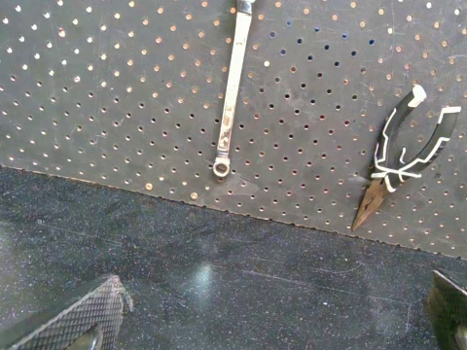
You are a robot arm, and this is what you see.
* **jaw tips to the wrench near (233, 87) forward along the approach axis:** 23.9 cm
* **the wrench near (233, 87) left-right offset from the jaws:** Left: 4.8 cm
